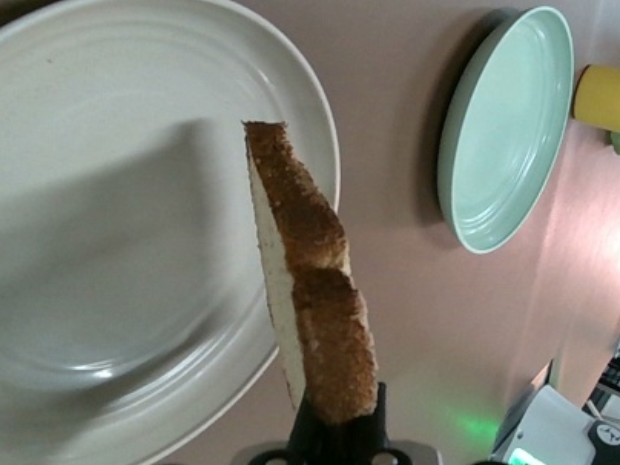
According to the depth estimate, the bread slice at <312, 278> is 14 centimeters from the camera.
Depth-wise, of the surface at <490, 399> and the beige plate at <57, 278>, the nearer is the beige plate at <57, 278>.
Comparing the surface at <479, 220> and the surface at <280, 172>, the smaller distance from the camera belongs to the surface at <280, 172>.
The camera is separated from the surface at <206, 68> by 24 centimeters.
